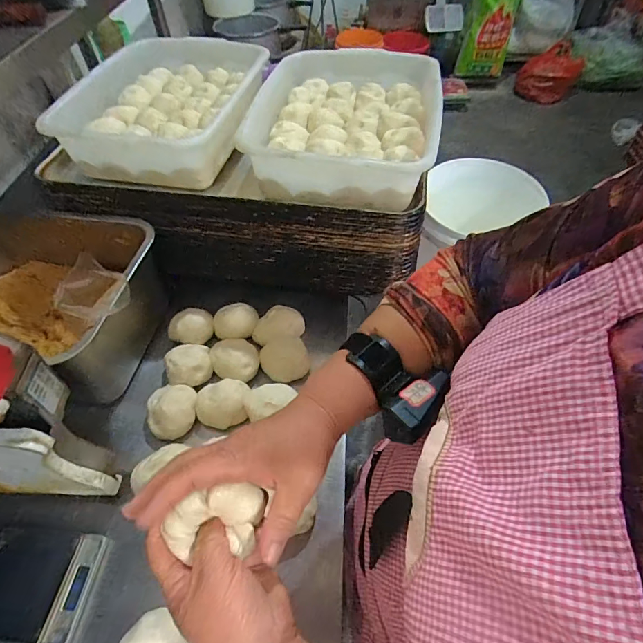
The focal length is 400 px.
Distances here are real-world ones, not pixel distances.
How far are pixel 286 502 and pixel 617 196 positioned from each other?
29.1 cm

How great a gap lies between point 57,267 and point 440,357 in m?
0.662

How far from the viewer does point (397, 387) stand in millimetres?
335

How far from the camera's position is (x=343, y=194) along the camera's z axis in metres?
0.557

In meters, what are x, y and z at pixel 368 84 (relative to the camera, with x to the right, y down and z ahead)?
(0.085, -0.433, 0.740)

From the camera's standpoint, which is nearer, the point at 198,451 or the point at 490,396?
the point at 490,396

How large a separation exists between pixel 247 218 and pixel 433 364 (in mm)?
374

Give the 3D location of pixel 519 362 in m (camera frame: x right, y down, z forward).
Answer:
(0.118, 0.025, 0.239)

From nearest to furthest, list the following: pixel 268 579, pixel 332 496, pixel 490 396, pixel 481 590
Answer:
pixel 481 590 → pixel 490 396 → pixel 268 579 → pixel 332 496

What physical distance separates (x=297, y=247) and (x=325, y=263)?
0.166 ft

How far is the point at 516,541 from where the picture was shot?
191 millimetres

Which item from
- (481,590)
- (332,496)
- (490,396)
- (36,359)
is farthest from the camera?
(332,496)

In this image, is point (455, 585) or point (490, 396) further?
point (490, 396)

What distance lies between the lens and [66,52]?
3.767 feet

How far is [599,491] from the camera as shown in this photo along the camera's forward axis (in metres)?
0.174

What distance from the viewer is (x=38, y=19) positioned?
690 mm

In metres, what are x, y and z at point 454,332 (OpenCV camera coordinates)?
(0.114, 0.010, 0.343)

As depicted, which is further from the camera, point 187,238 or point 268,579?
point 187,238

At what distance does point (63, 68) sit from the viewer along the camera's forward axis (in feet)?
3.876

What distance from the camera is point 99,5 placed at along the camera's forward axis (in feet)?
3.398

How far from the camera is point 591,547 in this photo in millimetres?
168

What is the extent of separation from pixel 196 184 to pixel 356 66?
37.6 centimetres

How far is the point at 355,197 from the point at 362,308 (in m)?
0.204
